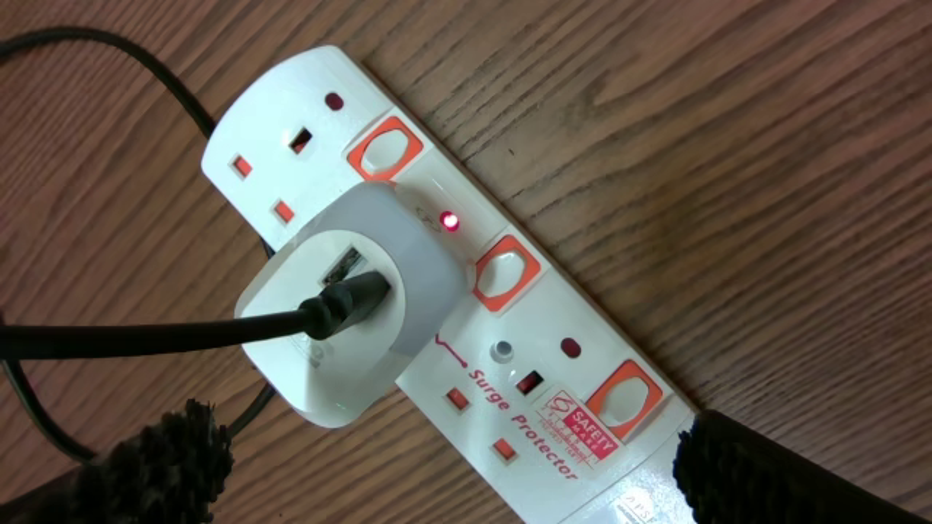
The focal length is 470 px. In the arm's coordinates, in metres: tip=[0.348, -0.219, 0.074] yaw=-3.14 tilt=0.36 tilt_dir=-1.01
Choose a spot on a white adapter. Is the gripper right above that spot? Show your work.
White adapter: at (331, 373)
Where the gripper would land: (496, 350)
Error right in the image ≈ -0.039 m
Error up in the image ≈ 0.001 m
Image right, in the arm's axes = (cos(yaw), sin(yaw)) = (cos(-3.14), sin(-3.14)) = (-1.000, -0.002)
Image up, in the arm's axes = (-sin(yaw), cos(yaw)) = (0.002, -1.000)
Move = error right * image right + error up * image up = -0.039 * (-1.000, -0.002) + 0.001 * (0.002, -1.000) = (0.039, -0.001) m
New position = tip + move = (0.348, -0.219) + (0.039, -0.001) = (0.387, -0.220) m
Distance to move = sqrt(0.039^2 + (-0.001)^2) = 0.039 m
Lined up (within 0.02 m)? 0.039 >= 0.02, so no
